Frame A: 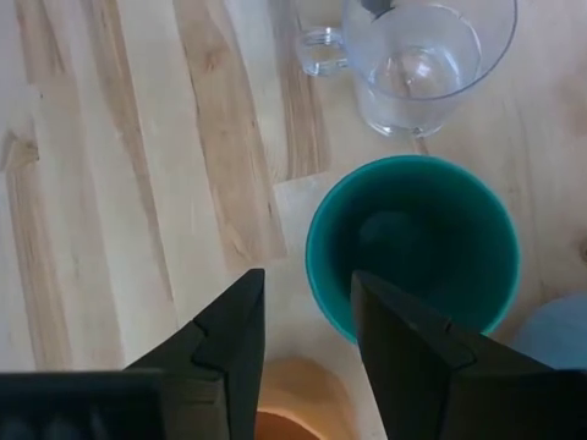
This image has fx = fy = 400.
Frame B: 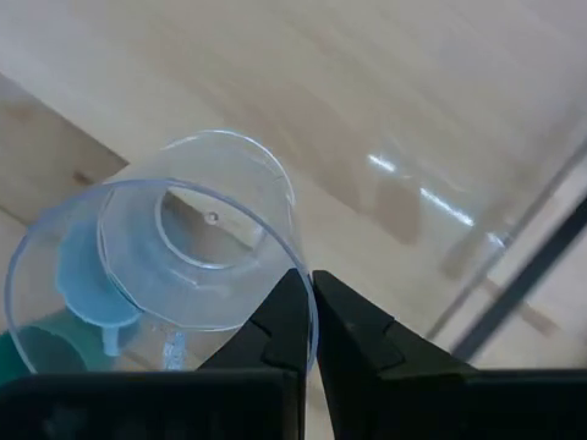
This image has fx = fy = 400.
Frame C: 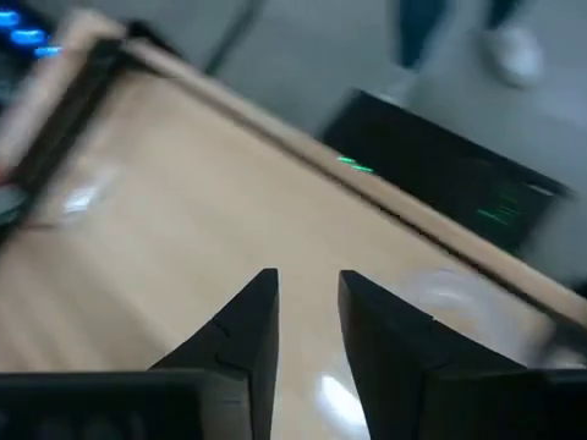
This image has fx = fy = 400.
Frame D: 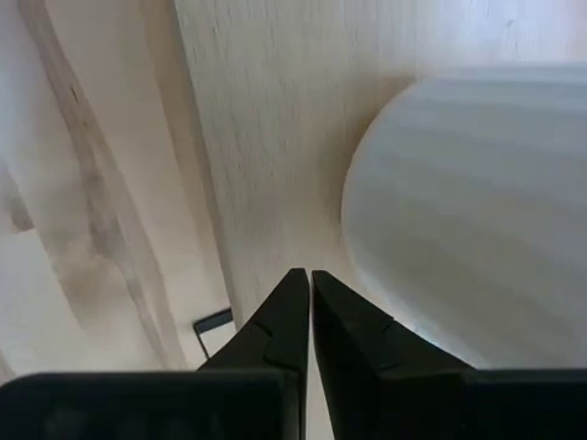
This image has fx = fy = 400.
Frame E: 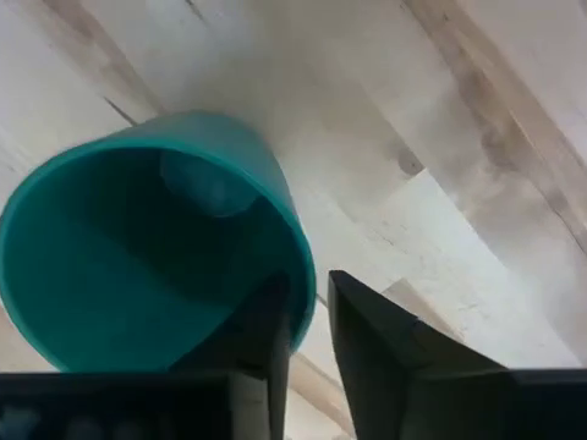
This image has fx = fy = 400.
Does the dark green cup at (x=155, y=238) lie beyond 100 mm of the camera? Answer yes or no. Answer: Yes
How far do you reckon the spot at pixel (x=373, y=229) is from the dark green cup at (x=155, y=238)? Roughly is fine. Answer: 107 mm
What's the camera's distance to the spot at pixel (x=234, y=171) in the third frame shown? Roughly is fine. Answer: 532 mm
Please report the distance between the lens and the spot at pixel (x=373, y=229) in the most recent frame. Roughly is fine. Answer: 206 mm
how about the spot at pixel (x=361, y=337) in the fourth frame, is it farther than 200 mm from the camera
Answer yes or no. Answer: No
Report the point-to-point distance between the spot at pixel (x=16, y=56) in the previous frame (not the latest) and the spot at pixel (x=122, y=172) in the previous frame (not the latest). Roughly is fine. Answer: 79 mm
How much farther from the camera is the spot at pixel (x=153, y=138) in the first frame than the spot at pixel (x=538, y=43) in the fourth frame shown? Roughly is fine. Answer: 138 mm
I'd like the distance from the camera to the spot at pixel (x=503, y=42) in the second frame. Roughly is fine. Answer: 188 mm
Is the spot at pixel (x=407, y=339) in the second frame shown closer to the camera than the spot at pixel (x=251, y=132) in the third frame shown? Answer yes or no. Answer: Yes
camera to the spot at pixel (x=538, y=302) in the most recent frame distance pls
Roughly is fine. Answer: 230 mm
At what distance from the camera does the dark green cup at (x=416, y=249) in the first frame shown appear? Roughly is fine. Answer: 242 mm
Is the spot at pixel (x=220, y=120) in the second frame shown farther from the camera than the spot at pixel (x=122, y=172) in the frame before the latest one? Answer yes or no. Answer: No
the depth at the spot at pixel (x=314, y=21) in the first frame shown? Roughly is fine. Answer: 271 mm
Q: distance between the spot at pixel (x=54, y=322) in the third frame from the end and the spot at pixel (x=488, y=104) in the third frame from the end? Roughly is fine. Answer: 1181 mm
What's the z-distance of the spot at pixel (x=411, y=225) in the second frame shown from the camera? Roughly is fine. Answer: 204 mm
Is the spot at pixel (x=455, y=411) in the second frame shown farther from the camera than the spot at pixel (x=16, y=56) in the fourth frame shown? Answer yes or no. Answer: No
